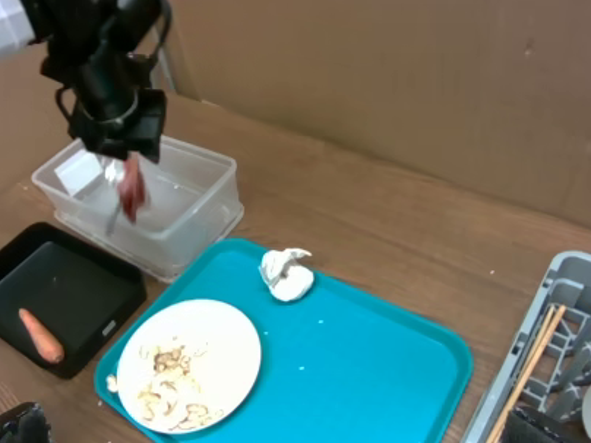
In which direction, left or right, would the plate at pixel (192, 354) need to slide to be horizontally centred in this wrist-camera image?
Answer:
right
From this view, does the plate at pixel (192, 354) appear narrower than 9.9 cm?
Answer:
no
